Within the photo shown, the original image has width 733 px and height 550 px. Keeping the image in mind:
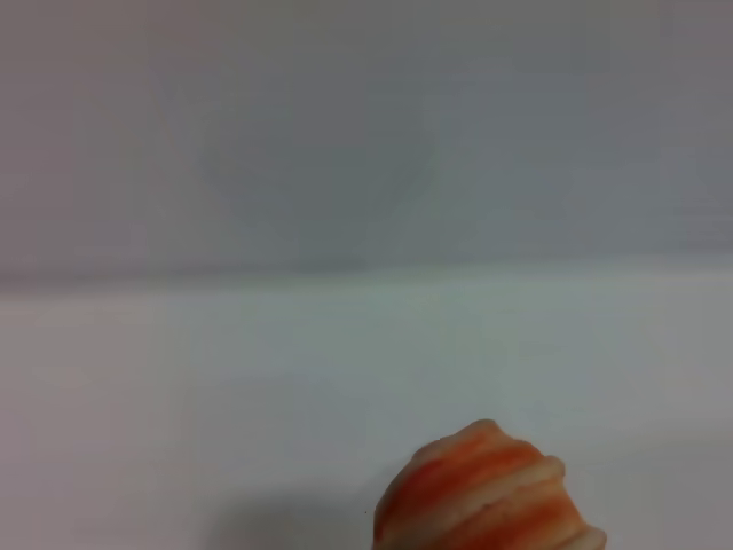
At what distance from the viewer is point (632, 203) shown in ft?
1.141

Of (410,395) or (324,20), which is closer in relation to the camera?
(324,20)

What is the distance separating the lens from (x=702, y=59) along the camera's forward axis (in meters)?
0.283

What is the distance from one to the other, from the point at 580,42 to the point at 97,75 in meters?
0.185

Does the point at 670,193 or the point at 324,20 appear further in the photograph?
the point at 670,193

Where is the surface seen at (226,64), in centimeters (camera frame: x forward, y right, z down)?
(26.8, -5.1, -8.2)

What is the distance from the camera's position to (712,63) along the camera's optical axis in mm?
285

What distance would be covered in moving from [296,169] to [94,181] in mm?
88

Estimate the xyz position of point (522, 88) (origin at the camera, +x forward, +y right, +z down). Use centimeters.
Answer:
(28.7, 6.7, -7.7)

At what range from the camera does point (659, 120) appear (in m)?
0.306

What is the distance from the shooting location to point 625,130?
30.9cm

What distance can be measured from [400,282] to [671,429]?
0.482 ft

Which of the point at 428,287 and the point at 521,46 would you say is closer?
the point at 521,46

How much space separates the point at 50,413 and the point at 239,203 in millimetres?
128

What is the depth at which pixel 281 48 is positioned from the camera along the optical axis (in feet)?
0.867

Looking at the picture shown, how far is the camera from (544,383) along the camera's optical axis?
1.108 ft

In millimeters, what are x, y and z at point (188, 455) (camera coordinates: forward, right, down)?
(309, -75, 78)

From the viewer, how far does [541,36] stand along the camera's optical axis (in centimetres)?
26.9

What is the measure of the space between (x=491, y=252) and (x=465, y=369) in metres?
0.068

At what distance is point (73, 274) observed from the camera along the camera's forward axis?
360 millimetres

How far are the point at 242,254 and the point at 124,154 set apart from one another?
3.21 inches
